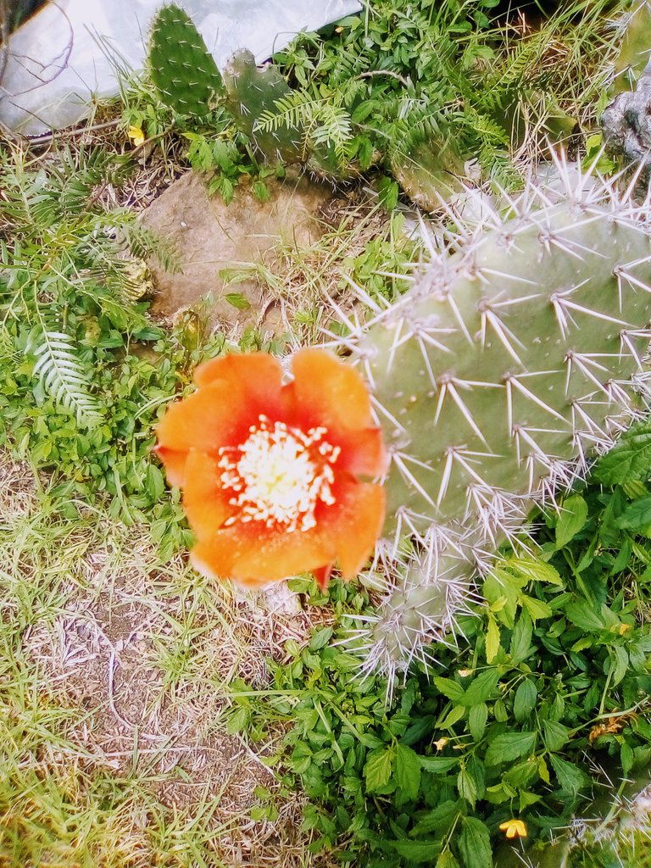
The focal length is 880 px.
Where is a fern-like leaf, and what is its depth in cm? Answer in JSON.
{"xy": [63, 374], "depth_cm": 83.1}
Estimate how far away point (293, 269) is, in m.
0.893
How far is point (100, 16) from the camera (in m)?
0.937
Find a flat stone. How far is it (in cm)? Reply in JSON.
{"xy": [229, 243], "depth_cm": 91.5}
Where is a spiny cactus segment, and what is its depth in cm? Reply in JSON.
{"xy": [258, 102], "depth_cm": 81.5}
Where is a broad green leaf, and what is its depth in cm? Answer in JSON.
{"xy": [535, 570], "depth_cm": 69.8}
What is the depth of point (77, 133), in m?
0.939
